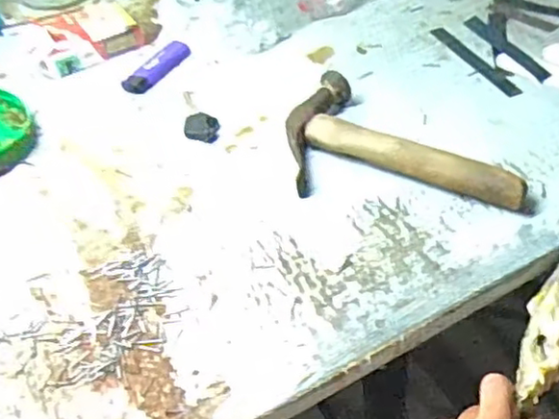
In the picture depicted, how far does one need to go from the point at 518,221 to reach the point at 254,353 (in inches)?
8.82

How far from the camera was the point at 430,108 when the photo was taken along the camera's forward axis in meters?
0.600

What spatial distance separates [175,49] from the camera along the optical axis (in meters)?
0.683

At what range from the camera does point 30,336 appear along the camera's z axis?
18.62 inches

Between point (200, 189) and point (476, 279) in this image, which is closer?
point (476, 279)

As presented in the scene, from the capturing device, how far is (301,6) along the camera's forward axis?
0.725 metres

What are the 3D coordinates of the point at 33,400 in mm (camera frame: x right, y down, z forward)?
(-155, 124, 436)

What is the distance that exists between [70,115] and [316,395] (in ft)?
1.172

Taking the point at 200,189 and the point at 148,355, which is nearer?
the point at 148,355

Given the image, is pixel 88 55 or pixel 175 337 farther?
pixel 88 55

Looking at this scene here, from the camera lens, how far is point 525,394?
0.406 meters

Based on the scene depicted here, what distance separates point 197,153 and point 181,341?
0.190 metres

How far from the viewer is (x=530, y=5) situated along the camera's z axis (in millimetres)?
691

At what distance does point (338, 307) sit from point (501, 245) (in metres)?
0.133

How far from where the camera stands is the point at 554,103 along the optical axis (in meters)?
0.582

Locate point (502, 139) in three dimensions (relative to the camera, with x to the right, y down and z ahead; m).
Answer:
(0.192, -0.060, 0.558)

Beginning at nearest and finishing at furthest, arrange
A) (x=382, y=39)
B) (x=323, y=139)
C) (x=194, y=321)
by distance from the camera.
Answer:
(x=194, y=321)
(x=323, y=139)
(x=382, y=39)

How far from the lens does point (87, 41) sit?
0.683 metres

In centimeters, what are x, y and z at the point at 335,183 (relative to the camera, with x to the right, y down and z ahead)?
(4.7, -2.0, 53.9)

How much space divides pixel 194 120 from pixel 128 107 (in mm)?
69

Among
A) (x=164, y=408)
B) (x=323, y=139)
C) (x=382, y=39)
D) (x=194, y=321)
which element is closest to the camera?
(x=164, y=408)

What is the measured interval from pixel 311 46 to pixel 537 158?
0.833 feet

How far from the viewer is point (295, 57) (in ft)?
2.189
